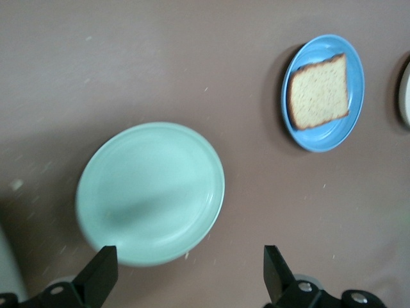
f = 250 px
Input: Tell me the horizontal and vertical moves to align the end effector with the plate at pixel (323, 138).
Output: right 9.2 inches / up 2.8 inches
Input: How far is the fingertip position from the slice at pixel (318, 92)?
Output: 14.7 inches
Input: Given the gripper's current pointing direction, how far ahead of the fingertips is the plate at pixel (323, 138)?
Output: 12.5 inches
